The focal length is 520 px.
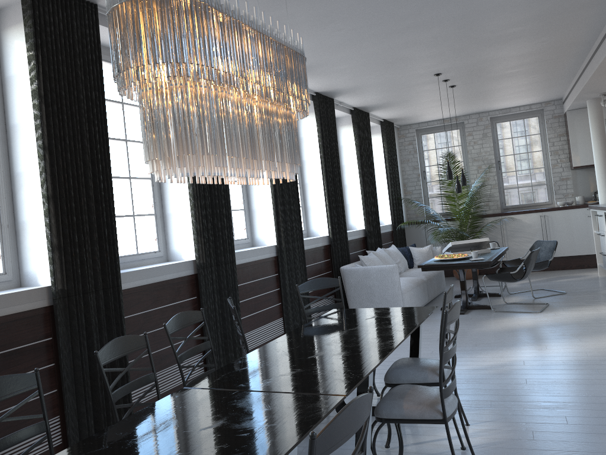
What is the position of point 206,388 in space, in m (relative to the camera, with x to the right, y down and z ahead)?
(-0.48, 0.90, 2.58)

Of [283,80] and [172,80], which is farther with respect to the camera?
[283,80]

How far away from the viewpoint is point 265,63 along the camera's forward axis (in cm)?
242

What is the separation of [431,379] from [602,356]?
230 cm

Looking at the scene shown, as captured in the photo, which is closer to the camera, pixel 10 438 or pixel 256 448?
pixel 256 448

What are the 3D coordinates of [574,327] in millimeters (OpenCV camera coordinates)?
(2944, 1310, 5690)

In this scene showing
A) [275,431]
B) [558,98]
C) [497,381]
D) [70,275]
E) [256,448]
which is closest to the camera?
[256,448]

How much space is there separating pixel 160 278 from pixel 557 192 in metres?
8.69

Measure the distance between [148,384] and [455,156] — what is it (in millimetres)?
8213

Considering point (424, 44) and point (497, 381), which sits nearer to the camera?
point (497, 381)

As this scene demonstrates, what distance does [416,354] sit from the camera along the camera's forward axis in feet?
12.0

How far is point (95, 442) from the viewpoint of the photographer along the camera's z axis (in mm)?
2038

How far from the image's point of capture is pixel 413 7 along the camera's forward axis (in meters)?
4.83

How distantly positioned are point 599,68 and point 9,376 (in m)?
7.24

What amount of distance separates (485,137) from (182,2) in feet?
32.6

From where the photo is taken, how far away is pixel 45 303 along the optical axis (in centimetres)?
351

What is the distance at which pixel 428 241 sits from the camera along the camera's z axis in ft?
35.5

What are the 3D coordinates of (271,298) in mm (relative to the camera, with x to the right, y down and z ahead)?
(-367, 1069, 6072)

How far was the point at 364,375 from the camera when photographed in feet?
8.24

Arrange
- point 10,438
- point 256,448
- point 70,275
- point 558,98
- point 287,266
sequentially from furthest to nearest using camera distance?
1. point 558,98
2. point 287,266
3. point 70,275
4. point 10,438
5. point 256,448

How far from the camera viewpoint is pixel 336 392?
2310mm

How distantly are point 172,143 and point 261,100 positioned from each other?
0.59 meters

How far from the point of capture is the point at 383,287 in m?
6.92
